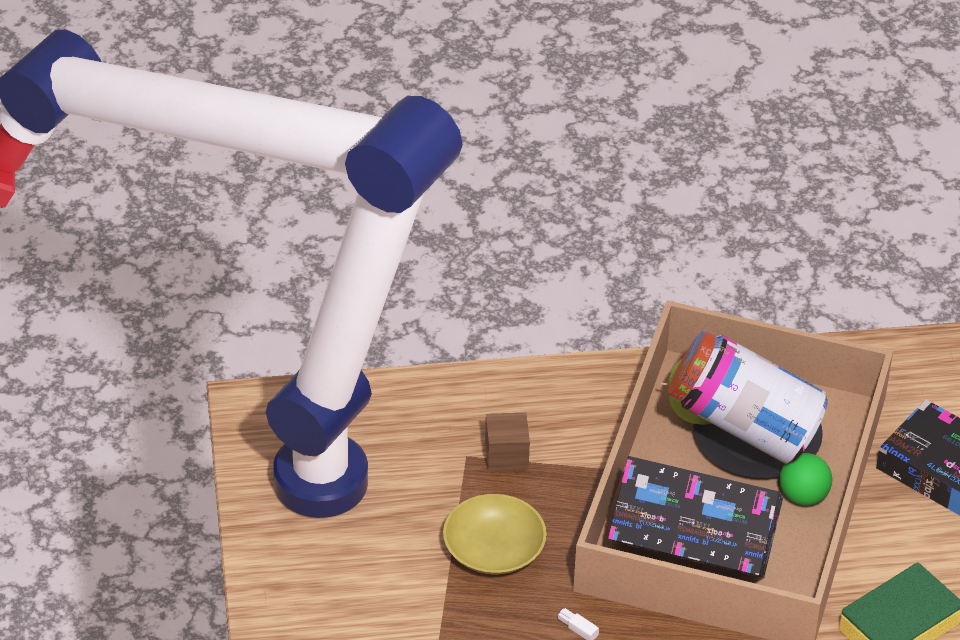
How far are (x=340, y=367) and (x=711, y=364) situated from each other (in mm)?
402

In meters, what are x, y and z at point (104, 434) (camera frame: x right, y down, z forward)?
(-0.566, 0.173, 4.520)

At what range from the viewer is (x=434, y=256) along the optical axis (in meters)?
4.80

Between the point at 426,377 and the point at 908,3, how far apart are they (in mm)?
2143

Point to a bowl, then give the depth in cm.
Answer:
(494, 533), 322.8 cm

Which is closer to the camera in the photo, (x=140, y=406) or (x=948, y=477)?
(x=948, y=477)

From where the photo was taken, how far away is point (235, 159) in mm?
4957

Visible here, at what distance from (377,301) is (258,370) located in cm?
163.8

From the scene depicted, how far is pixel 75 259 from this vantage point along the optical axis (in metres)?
4.78

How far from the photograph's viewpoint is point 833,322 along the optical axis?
4.72 meters

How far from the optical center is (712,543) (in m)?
3.14

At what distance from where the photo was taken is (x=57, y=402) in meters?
4.56

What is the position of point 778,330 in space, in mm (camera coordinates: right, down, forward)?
(334, 12, 3353)

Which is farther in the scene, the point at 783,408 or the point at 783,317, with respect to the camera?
the point at 783,317

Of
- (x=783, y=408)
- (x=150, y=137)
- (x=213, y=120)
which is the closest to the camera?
(x=213, y=120)

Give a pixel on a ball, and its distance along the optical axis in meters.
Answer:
(806, 479), 3.226 meters

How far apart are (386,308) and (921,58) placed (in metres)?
1.10

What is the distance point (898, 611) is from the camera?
312.5cm

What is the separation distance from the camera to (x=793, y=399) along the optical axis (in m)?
3.19
